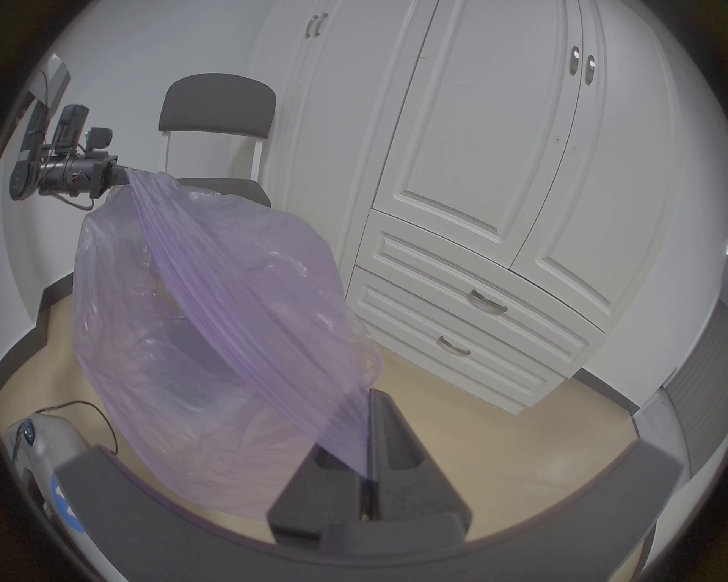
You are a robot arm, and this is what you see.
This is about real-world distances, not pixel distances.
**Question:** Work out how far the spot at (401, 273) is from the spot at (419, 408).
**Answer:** 41.6 cm.

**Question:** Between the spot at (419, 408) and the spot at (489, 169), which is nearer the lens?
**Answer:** The spot at (489, 169).

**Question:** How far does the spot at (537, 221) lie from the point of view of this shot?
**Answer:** 34.8 cm.

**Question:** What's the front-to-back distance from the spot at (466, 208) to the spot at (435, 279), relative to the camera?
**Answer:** 10.4 cm.

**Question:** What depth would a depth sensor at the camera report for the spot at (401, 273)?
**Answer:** 55.9 cm.

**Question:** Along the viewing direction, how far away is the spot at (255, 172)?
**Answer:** 57.8 cm.

